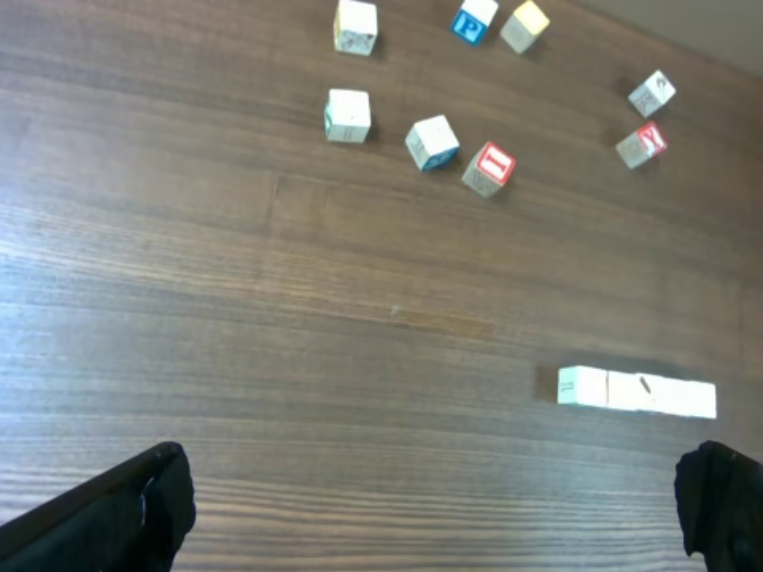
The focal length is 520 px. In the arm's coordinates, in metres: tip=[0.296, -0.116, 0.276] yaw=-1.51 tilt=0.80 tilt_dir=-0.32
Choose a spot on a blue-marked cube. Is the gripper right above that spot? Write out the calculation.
Blue-marked cube: at (431, 142)
Where the gripper would land: (294, 442)
Gap right in the image ≈ 0.085 m
Gap up in the image ≈ 0.235 m
Image right, in the arm's axes = (cos(yaw), sin(yaw)) = (cos(-1.51), sin(-1.51)) = (0.061, -0.998)
Image up, in the arm's axes = (-sin(yaw), cos(yaw)) = (0.998, 0.061)
Move = gap right × image right + gap up × image up = 0.085 × (0.061, -0.998) + 0.235 × (0.998, 0.061) = (0.240, -0.070) m
Target = tip + move = (0.296, -0.116) + (0.240, -0.070) = (0.536, -0.186) m
Length of the move = √(0.240² + (-0.070)²) = 0.250 m
Lined up (within 0.02 m)? 0.250 ≥ 0.02, so no
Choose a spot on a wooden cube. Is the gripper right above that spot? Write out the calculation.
Wooden cube: at (356, 30)
Where the gripper would land: (294, 442)
Gap right in the image ≈ 0.019 m
Gap up in the image ≈ 0.324 m
Image right, in the arm's axes = (cos(yaw), sin(yaw)) = (cos(-1.51), sin(-1.51)) = (0.061, -0.998)
Image up, in the arm's axes = (-sin(yaw), cos(yaw)) = (0.998, 0.061)
Move = gap right × image right + gap up × image up = 0.019 × (0.061, -0.998) + 0.324 × (0.998, 0.061) = (0.325, 0.001) m
Target = tip + move = (0.296, -0.116) + (0.325, 0.001) = (0.621, -0.115) m
Length of the move = √(0.325² + 0.001²) = 0.325 m
Lined up (within 0.02 m)? 0.325 ≥ 0.02, so no
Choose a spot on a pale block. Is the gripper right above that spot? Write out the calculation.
Pale block: at (345, 112)
Where the gripper would land: (294, 442)
Gap right in the image ≈ 0.015 m
Gap up in the image ≈ 0.246 m
Image right, in the arm's axes = (cos(yaw), sin(yaw)) = (cos(-1.51), sin(-1.51)) = (0.061, -0.998)
Image up, in the arm's axes = (-sin(yaw), cos(yaw)) = (0.998, 0.061)
Move = gap right × image right + gap up × image up = 0.015 × (0.061, -0.998) + 0.246 × (0.998, 0.061) = (0.246, 0.000) m
Target = tip + move = (0.296, -0.116) + (0.246, 0.000) = (0.542, -0.116) m
Length of the move = √(0.246² + 0.000²) = 0.246 m
Lined up (within 0.02 m)? 0.246 ≥ 0.02, so no
